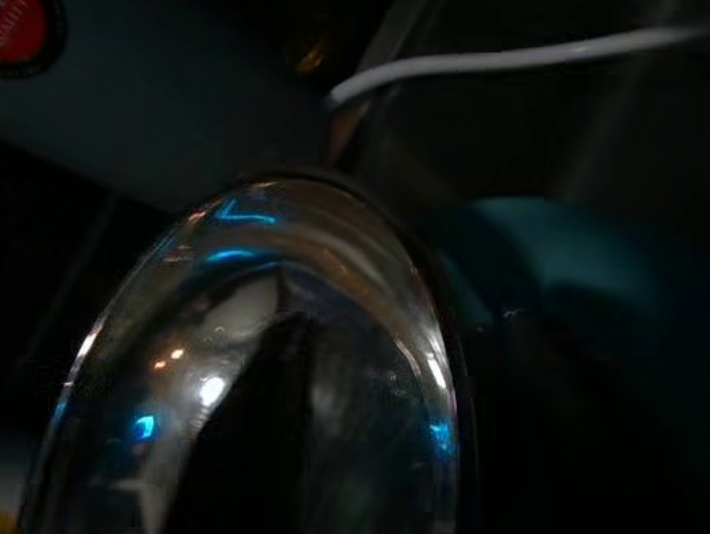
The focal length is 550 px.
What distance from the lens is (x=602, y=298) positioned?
0.380ft

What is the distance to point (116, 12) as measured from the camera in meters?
0.22

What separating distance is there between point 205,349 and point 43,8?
0.16 m

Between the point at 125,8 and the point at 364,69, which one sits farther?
the point at 364,69

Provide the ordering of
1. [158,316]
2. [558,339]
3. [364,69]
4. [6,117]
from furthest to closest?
[364,69], [6,117], [158,316], [558,339]

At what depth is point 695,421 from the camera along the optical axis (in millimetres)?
95

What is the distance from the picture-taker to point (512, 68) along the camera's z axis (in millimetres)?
315

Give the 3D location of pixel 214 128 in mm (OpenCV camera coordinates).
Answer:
(-65, -65, 258)

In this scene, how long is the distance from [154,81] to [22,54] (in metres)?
0.05

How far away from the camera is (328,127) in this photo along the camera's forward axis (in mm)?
304

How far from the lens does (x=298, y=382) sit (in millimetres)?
99

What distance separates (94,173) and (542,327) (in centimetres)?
22.7

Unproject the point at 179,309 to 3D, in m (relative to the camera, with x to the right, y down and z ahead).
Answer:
(-0.047, 0.011, 0.149)

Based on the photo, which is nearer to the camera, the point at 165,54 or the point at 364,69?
the point at 165,54

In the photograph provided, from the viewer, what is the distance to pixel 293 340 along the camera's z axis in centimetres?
10.8

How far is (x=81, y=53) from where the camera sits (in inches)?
8.62

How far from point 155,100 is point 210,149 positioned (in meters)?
0.03

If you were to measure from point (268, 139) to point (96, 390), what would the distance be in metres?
0.16

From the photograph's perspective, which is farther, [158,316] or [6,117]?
[6,117]

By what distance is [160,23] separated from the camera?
0.24m

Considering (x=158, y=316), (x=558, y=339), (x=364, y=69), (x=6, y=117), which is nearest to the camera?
(x=558, y=339)

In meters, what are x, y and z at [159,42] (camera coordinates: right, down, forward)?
(-0.084, -0.097, 0.237)

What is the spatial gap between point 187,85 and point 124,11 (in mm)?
38
